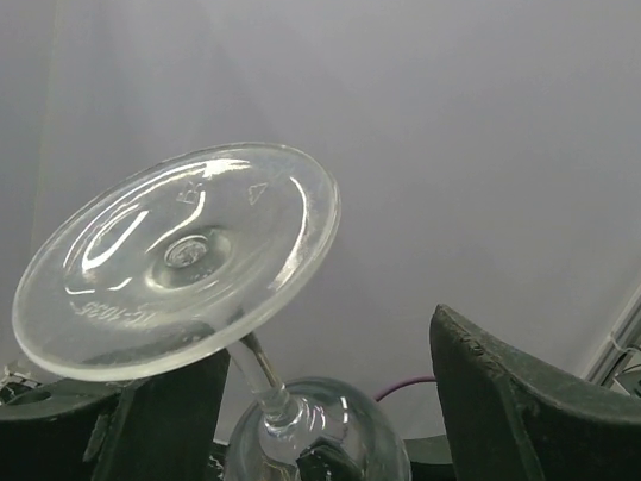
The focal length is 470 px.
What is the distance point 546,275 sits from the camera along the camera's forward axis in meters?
0.76

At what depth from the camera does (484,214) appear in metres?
0.73

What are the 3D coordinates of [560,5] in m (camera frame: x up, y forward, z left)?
(0.313, 0.612, -0.320)

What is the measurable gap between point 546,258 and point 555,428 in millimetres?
768

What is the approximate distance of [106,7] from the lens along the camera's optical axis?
0.67 m

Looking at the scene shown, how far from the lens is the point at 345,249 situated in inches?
30.39

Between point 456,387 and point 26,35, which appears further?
point 26,35

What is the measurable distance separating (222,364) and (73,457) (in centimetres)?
8.3

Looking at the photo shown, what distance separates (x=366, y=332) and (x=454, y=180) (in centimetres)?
30.8

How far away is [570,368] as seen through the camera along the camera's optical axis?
0.82m

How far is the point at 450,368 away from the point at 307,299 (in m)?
0.70

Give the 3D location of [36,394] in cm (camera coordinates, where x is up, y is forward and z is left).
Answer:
(-2.6, 7.8, 4.8)

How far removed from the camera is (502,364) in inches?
3.56

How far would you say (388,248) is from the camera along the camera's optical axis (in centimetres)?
76.5

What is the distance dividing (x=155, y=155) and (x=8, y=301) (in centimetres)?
40.6

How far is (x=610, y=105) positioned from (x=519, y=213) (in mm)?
196

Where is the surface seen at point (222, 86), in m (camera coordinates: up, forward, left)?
(0.225, 0.690, 0.142)

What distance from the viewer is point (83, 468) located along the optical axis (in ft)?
0.21

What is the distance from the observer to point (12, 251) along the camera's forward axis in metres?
0.81

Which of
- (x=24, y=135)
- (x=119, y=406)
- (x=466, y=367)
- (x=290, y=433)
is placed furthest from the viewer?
(x=24, y=135)

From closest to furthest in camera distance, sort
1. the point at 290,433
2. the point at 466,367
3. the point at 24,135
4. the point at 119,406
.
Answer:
the point at 119,406 < the point at 466,367 < the point at 290,433 < the point at 24,135

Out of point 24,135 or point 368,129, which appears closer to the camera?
point 368,129
